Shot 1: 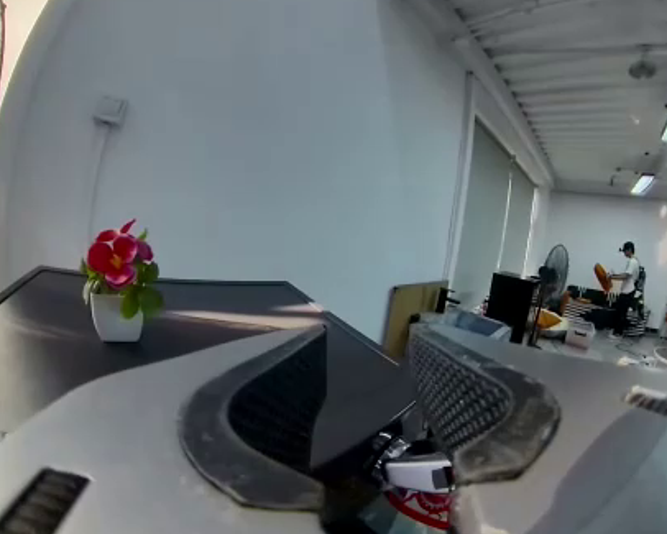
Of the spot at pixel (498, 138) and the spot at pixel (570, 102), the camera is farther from the spot at pixel (498, 138).
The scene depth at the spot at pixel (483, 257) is 2.66 m.
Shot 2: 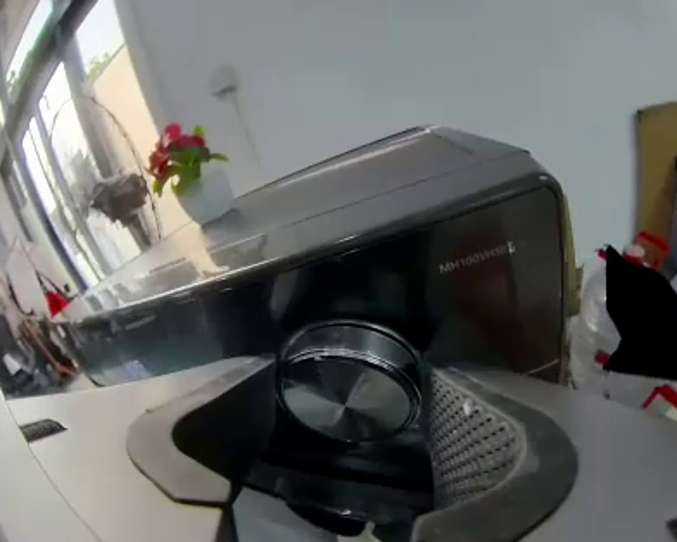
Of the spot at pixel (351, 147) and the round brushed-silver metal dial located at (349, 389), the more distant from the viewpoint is the spot at pixel (351, 147).
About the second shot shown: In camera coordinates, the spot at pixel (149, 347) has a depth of 0.13 m.
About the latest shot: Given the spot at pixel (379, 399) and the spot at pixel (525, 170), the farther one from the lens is the spot at pixel (379, 399).
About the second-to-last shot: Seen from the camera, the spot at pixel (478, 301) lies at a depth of 2.85 m.
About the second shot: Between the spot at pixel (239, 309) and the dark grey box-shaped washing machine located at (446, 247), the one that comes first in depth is the dark grey box-shaped washing machine located at (446, 247).
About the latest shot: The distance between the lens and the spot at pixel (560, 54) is 0.47 m.
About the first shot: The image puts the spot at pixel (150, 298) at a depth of 0.27 m.
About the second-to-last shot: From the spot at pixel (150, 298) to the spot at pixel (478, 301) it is 3.31 m.
